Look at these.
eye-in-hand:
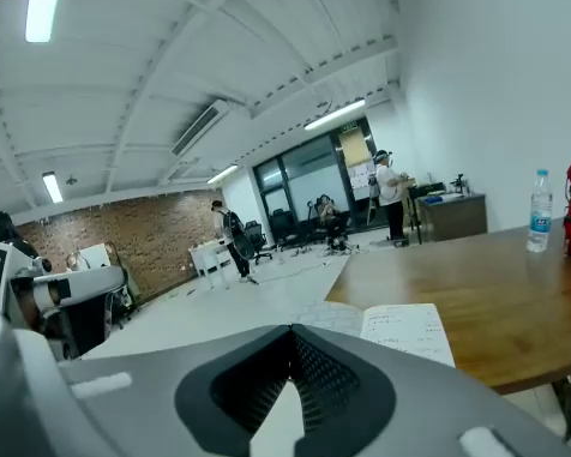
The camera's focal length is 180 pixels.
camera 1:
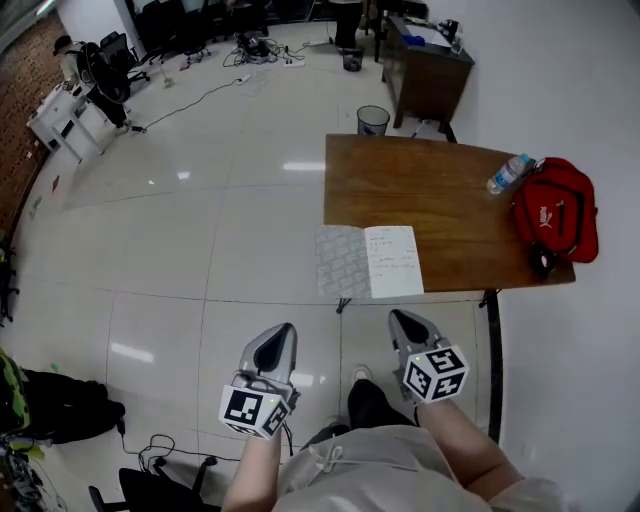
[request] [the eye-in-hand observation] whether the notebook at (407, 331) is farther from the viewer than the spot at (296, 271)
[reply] No.
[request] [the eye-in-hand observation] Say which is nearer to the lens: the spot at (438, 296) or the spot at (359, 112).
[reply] spot at (438, 296)
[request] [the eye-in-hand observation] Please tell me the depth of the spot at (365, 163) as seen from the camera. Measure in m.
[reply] 3.73
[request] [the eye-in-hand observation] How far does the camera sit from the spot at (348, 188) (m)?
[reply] 4.08
